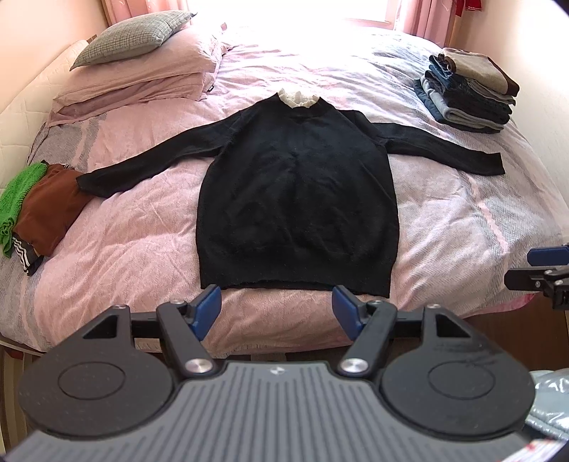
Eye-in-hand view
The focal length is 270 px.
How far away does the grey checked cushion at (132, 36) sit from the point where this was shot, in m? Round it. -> 0.62 meters.
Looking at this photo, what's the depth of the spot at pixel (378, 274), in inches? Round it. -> 18 inches.
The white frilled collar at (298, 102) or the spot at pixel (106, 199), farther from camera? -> The white frilled collar at (298, 102).
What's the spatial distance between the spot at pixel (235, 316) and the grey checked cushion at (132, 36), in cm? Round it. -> 93 centimeters.
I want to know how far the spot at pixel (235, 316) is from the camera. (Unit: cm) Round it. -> 43 centimeters.
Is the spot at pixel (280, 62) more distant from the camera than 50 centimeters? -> Yes.
